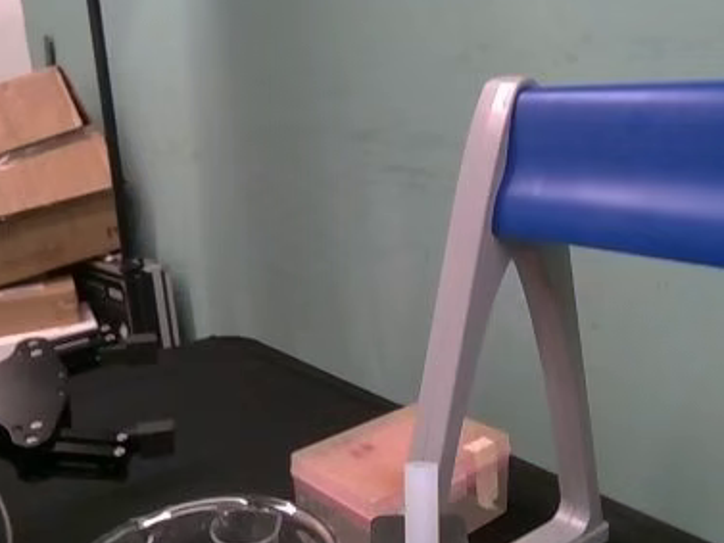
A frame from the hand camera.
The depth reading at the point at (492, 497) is 47.5 cm.
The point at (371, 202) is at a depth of 108.0 cm.
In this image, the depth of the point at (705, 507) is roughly 74.6 cm.
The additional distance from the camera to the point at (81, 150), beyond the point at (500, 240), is 136.1 cm.
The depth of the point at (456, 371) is 34.6 cm.
